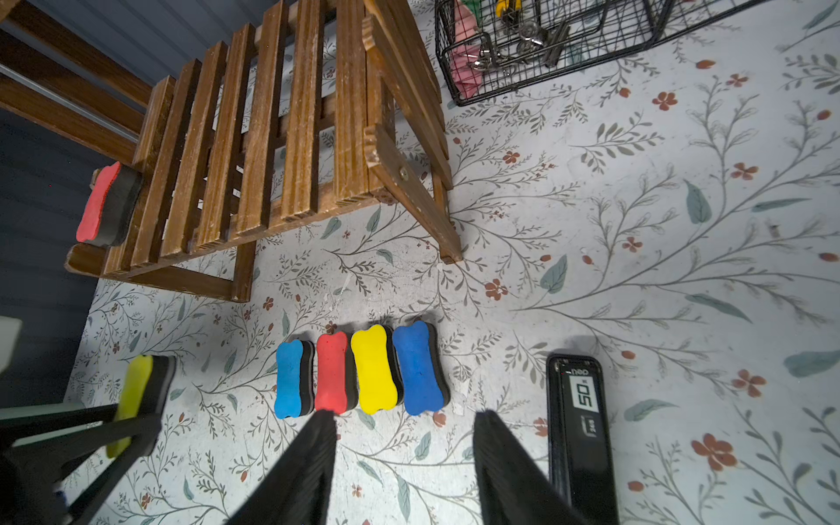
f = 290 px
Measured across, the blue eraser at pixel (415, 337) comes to 3.5 centimeters.
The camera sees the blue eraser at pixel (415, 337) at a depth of 26.5 centimeters.
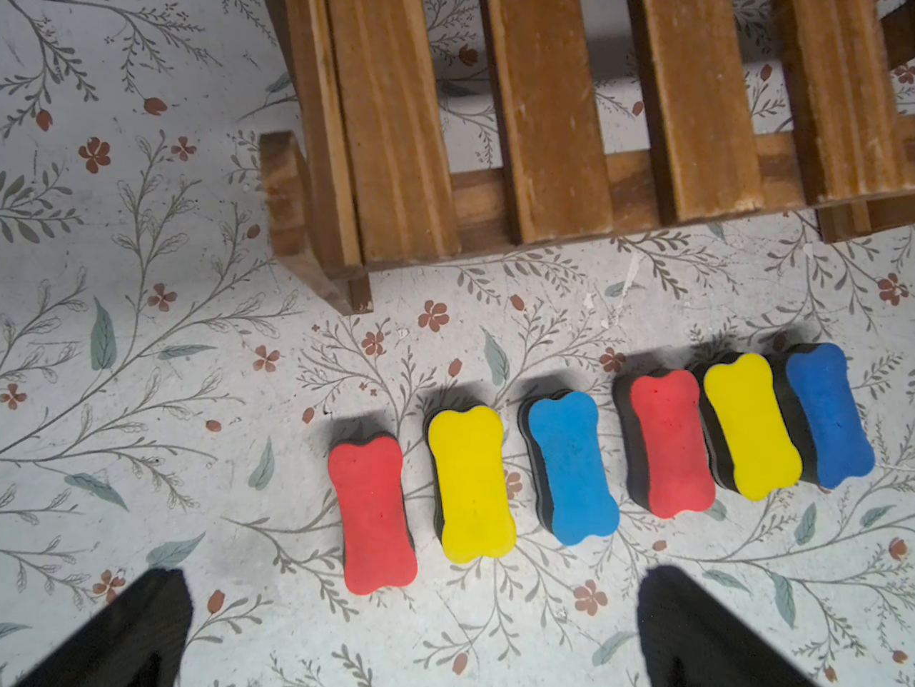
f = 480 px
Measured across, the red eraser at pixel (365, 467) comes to 3.0 centimeters.
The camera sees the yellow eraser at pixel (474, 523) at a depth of 23.9 centimeters.
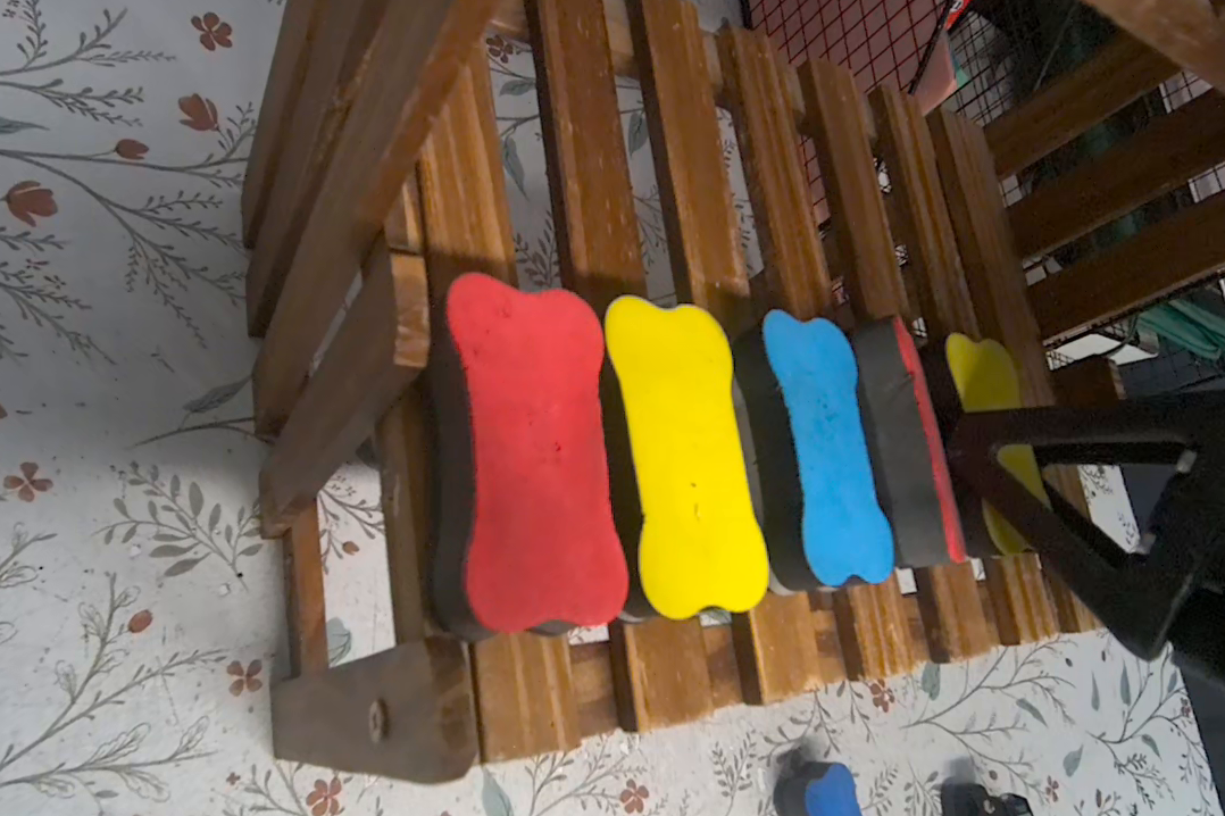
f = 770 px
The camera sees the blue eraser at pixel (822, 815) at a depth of 35.5 centimeters.
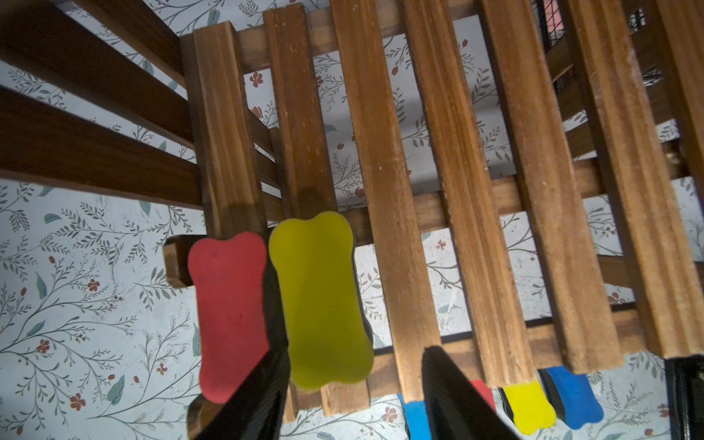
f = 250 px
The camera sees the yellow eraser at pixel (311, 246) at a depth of 11.1 centimeters.
